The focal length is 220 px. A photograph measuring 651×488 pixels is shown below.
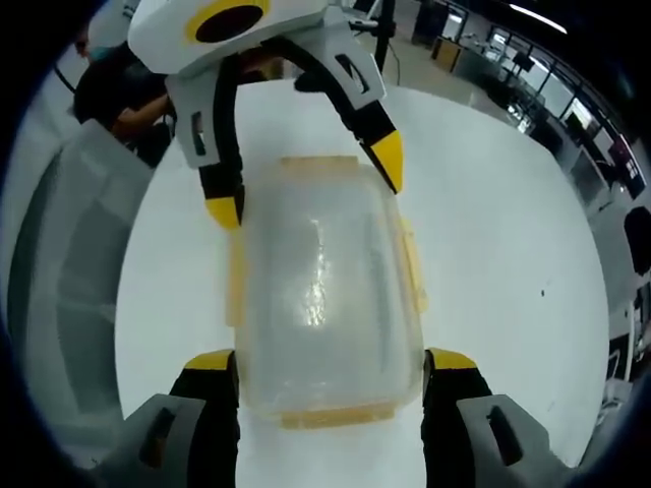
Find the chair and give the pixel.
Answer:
(56,285)

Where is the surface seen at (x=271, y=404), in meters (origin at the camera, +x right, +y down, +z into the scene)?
(-0.038, 0.102, 0.113)

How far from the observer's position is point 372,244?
0.16m

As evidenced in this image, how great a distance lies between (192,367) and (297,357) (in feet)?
0.24

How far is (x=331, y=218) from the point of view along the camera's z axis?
0.17m

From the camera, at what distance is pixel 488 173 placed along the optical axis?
0.28 metres

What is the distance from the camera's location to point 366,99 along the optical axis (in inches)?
3.90

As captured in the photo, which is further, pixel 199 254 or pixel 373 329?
pixel 199 254

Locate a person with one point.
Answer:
(117, 92)

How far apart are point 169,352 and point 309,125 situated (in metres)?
0.34

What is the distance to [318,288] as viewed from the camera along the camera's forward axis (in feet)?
0.49

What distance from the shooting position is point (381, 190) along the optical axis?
0.18 meters

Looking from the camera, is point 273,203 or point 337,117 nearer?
point 273,203

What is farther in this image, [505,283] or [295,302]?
[505,283]

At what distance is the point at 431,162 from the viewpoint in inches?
10.77

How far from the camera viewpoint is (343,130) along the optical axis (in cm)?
28.3

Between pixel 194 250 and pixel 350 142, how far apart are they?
0.790 feet

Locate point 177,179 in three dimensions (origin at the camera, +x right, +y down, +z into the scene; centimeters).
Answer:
(-21.0, -9.9, 23.5)

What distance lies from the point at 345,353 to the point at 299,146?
250mm
